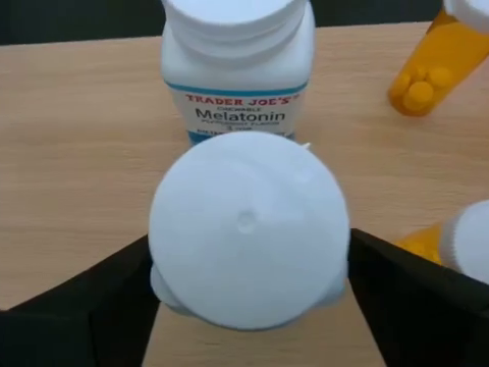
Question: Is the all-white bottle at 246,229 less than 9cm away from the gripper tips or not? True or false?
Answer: True.

